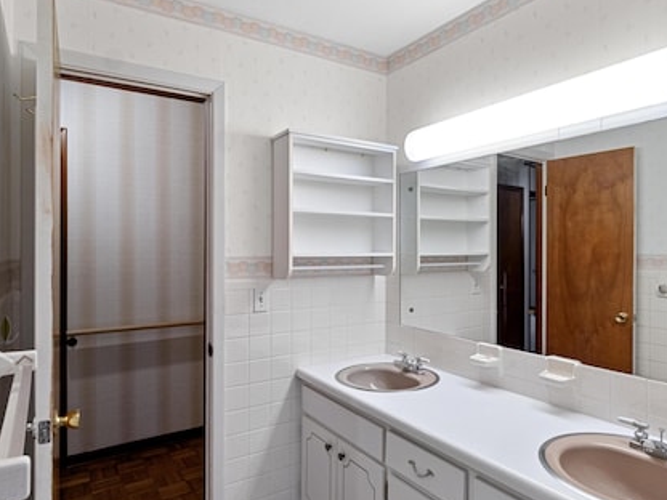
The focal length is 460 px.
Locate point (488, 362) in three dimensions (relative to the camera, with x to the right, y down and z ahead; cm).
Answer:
(64, 47, 186)

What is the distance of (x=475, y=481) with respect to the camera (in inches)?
51.5

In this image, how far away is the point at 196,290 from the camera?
127 inches

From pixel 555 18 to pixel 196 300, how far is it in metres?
2.66

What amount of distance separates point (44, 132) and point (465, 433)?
1.41 meters

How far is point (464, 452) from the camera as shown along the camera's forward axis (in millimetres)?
1316

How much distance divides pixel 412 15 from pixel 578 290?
143cm

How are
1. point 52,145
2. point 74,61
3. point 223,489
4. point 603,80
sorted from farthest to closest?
point 223,489
point 74,61
point 603,80
point 52,145

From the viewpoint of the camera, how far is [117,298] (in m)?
2.96

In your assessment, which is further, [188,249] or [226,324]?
[188,249]

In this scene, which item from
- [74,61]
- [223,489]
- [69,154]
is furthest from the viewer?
[69,154]

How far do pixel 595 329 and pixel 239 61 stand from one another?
73.7 inches

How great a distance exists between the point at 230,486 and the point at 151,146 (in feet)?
6.89

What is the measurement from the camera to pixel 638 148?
1.43 m

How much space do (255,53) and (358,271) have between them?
3.87ft

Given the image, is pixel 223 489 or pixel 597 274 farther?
pixel 223 489

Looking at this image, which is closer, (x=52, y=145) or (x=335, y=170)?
(x=52, y=145)

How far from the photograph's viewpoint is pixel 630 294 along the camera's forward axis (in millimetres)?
1470

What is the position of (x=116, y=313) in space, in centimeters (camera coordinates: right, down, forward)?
(-137, 40, 295)

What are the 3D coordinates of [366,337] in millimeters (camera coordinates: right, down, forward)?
(183, 472, 2465)

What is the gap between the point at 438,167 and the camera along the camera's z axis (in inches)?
87.8

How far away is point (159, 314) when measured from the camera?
3.09 m

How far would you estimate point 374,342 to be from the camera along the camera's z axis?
2.49 m
